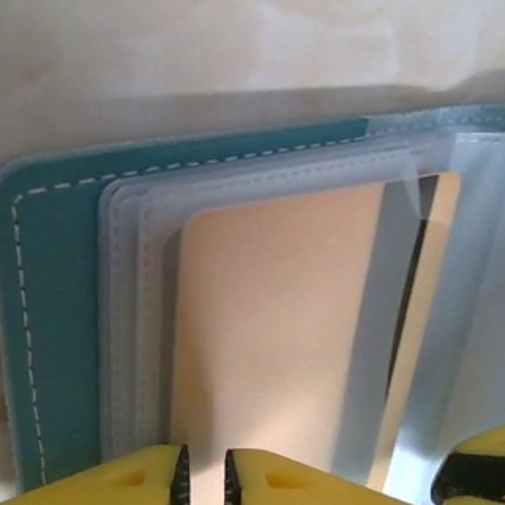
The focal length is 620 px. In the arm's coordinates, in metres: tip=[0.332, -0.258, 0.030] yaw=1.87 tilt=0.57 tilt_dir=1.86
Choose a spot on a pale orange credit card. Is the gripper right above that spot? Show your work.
Pale orange credit card: at (269, 324)
Where the gripper would land: (183, 447)
Gap right in the picture: about 0.015 m
Gap up in the picture: about 0.018 m
Picture right, in the arm's axes = (cos(yaw), sin(yaw)) = (cos(1.87), sin(1.87)) = (-0.295, 0.956)
Picture up, in the arm's axes = (-sin(yaw), cos(yaw)) = (-0.956, -0.295)
Move = gap right * picture right + gap up * picture up = 0.015 * (-0.295, 0.956) + 0.018 * (-0.956, -0.295) = (-0.022, 0.009) m
Goal = tip + move = (0.332, -0.258) + (-0.022, 0.009) = (0.310, -0.249) m
Length of the move = sqrt((-0.022)^2 + 0.009^2) = 0.024 m
Lined up (within 0.02 m)? 0.024 >= 0.02, so no
